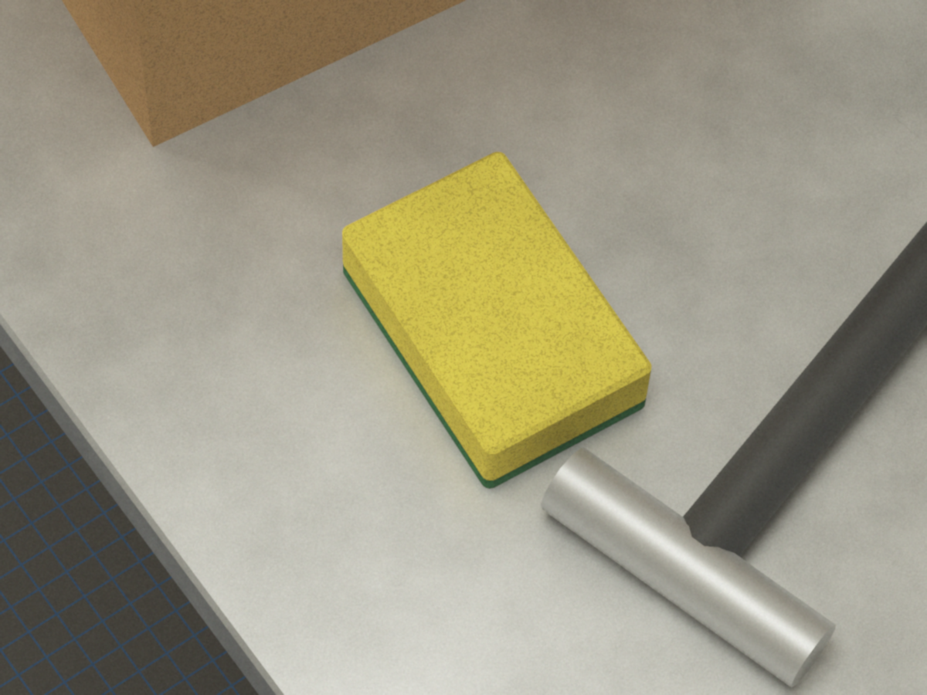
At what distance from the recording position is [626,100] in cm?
117.2

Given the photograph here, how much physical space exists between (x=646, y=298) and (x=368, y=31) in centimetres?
15.4

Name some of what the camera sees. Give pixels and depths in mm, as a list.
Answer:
- hammer (751, 487): 1067 mm

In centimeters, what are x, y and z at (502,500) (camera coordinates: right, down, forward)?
(1.4, 5.6, 109.0)

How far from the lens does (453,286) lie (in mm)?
1094

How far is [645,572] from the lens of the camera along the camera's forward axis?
1060 millimetres

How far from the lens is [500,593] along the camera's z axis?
3.520 feet

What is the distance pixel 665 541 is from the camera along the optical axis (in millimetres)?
1055

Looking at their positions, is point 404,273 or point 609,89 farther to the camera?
point 609,89

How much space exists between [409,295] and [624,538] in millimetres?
120

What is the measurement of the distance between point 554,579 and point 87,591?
79.5 centimetres

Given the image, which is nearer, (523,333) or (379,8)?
(523,333)

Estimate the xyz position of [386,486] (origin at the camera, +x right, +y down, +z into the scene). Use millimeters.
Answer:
(-28, 51, 1091)

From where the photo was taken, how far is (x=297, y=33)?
3.754ft

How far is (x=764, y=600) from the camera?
104.6cm

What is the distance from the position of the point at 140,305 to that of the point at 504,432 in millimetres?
154

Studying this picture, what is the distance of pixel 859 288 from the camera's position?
113.5 cm
